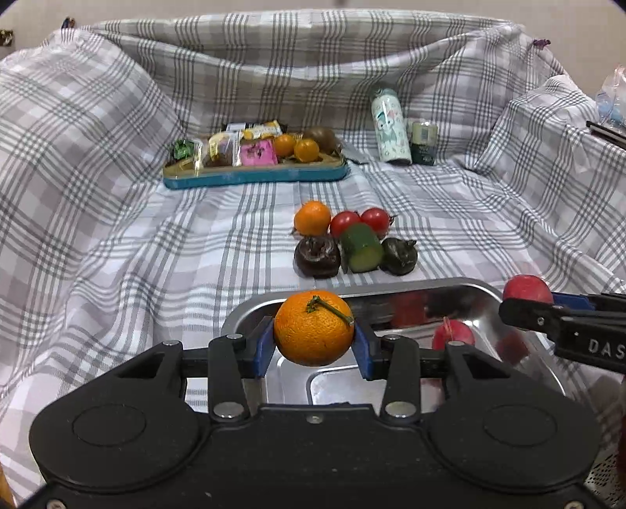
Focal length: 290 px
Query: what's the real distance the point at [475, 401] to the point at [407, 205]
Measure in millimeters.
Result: 358
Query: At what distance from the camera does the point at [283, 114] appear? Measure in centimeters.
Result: 57.1
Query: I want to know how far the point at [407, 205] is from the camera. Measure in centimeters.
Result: 38.7
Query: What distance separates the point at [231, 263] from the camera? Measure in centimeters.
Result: 26.7
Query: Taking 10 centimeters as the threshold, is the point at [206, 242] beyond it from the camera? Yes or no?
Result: yes
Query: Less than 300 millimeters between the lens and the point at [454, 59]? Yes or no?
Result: no
